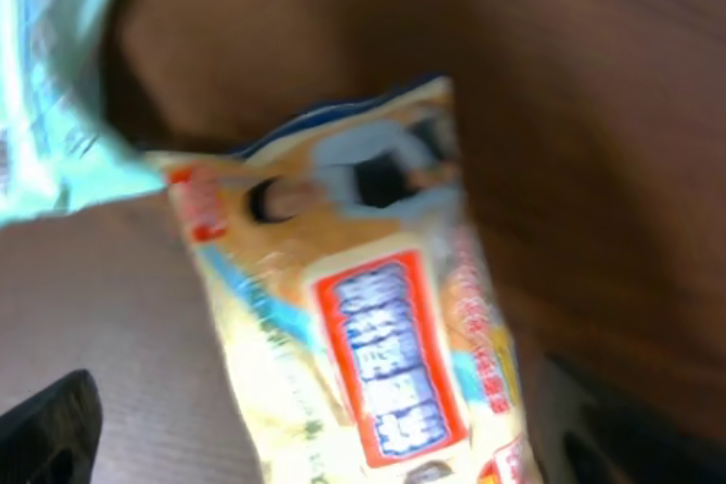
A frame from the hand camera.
Seen from the wrist camera, is moving the snack bag at 293,236 toward the packet at 49,163 a move to the right or to the left?
Answer:
left
With respect to the image's vertical axis, is the snack bag at 293,236 displaced down or up from the packet at 49,163?
Answer:
down
